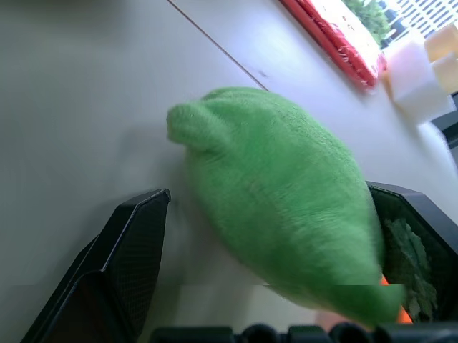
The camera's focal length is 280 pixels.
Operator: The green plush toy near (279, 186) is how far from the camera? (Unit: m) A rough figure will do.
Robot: 0.08
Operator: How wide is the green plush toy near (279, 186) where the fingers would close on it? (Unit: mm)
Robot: 47
